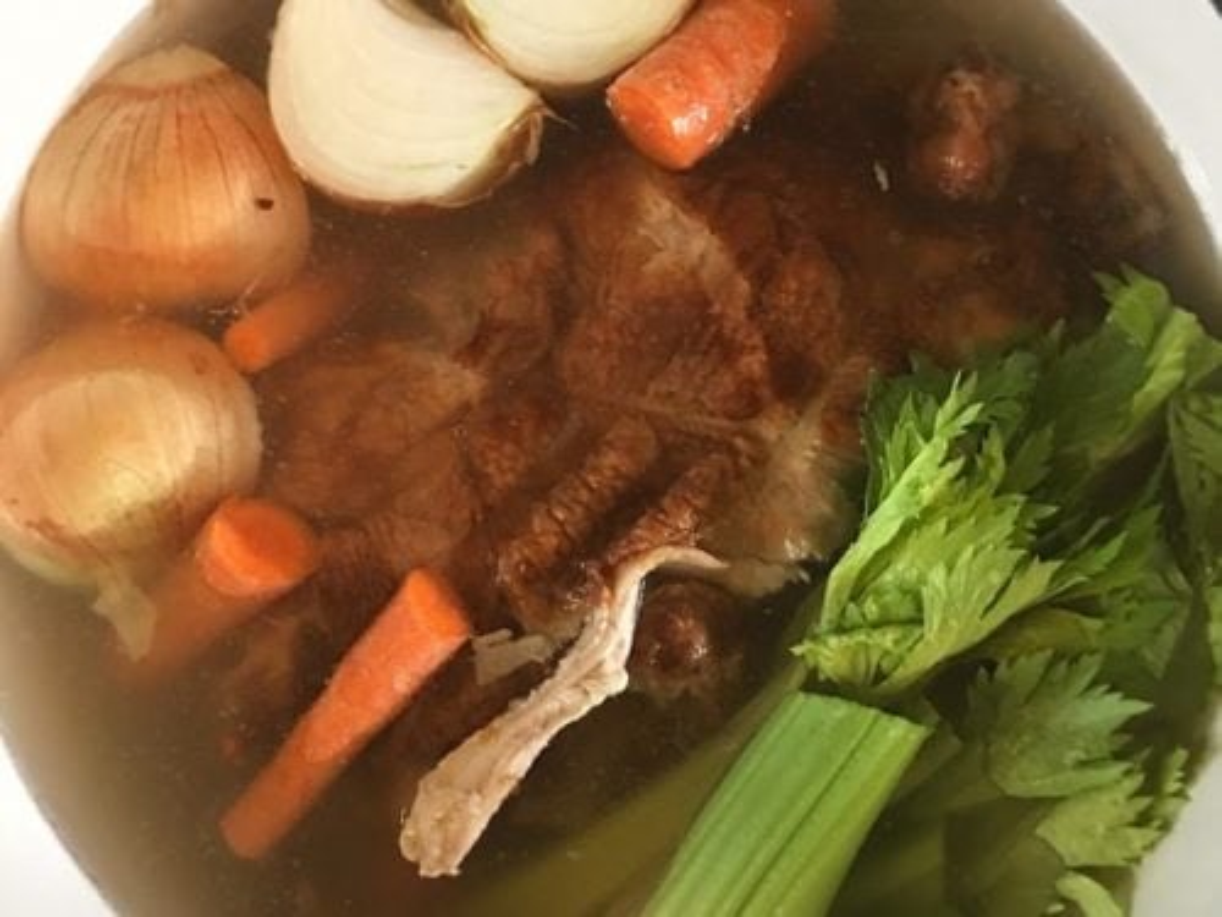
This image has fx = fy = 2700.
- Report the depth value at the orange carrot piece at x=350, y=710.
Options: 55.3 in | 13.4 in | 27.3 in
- 27.3 in
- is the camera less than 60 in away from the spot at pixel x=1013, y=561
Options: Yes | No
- Yes
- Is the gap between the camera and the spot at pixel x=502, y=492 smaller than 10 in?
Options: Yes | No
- No
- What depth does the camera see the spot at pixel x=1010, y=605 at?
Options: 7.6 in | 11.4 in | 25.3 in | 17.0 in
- 25.3 in
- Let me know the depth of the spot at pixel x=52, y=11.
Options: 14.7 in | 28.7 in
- 28.7 in
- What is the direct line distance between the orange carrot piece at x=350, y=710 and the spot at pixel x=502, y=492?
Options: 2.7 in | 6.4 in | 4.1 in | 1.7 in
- 2.7 in
